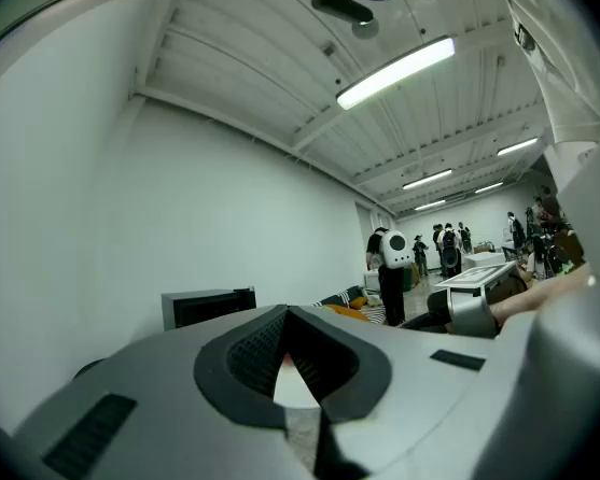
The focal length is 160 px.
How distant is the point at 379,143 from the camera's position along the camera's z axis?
2353 mm

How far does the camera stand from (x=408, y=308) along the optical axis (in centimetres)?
295.7

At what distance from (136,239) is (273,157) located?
1790mm

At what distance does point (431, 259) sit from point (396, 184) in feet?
11.465

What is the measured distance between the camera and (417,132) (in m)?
2.050

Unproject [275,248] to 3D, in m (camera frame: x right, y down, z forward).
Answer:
(-0.269, 0.090, 1.759)

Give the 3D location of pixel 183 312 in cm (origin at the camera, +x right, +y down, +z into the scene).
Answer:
(-50.9, 33.7, 59.8)

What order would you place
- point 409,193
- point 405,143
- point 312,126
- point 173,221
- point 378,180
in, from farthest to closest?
1. point 409,193
2. point 378,180
3. point 405,143
4. point 312,126
5. point 173,221

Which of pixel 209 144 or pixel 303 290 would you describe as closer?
pixel 209 144

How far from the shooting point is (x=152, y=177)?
0.941 metres

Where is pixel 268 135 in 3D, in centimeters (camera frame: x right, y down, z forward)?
(-36.6, -127.8, 171.6)

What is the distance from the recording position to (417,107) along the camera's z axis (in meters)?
1.539

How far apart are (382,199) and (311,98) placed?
407.5cm

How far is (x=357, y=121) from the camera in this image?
6.089ft

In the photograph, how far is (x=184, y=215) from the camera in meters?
1.121

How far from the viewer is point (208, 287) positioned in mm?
1185

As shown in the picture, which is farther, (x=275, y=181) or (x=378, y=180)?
(x=378, y=180)

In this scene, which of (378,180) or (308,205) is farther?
(378,180)

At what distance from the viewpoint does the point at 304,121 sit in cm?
178.8

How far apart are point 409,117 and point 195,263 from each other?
3.170 m

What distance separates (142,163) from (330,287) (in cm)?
260.2

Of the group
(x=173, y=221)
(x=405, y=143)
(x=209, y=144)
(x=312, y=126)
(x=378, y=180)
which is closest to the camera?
(x=173, y=221)

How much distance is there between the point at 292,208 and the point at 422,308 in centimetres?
325.6
